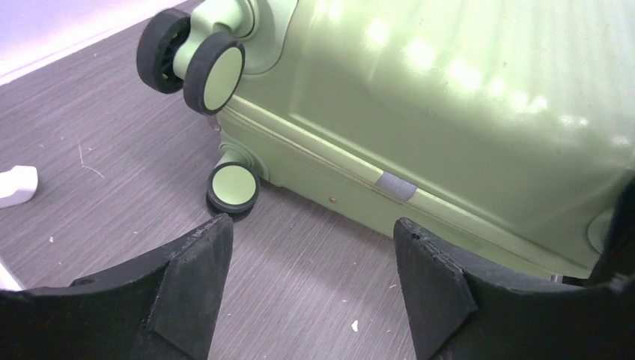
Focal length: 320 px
The double wheel near (208, 84), the dark-rimmed green wheel near (166, 31): which is nearer to the fingertips? Answer: That would be the double wheel.
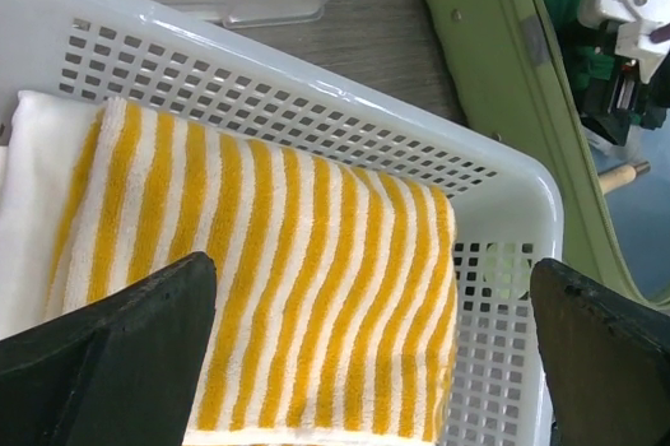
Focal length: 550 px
The white basket near (8, 24), the yellow-striped cloth near (322, 235): which is nearer to the fingertips? Answer: That would be the yellow-striped cloth.
